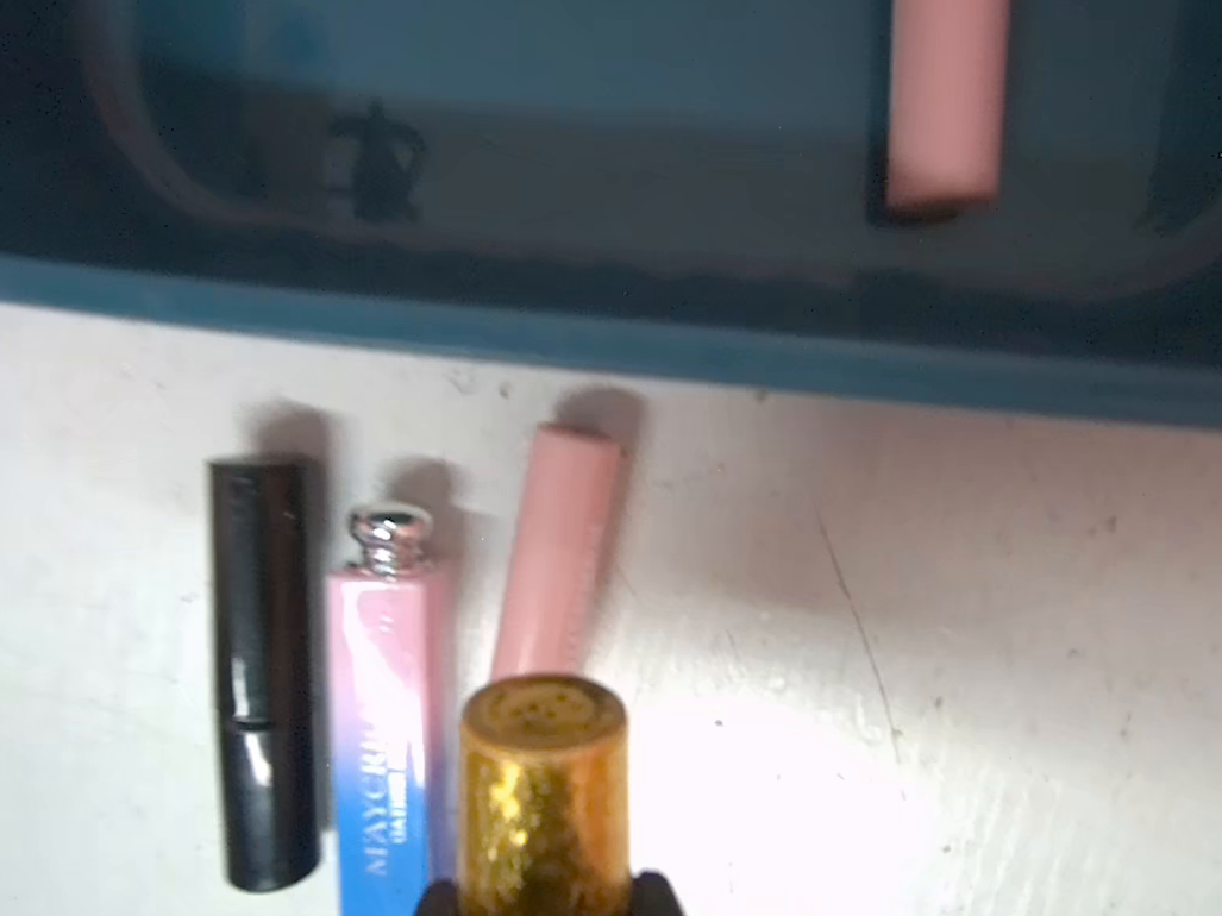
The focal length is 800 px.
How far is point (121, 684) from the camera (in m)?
0.183
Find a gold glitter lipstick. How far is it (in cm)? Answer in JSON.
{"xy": [543, 780], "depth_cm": 7.5}
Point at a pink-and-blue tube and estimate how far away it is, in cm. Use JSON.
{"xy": [393, 742], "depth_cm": 15.4}
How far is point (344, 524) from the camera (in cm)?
16.8
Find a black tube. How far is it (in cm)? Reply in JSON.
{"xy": [265, 676], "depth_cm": 15.8}
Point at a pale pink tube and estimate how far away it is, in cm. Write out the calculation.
Location: (558, 545)
Opposite edges: (512, 549), (608, 566)
Apparent size = √((608 - 512)² + (566 - 549)²) = 97 px
Actual size ≈ 1.9 cm
Distance = focal length · actual size / apparent size = 800 · 1.9 / 97 = 15.7 cm
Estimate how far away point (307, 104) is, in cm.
15.8
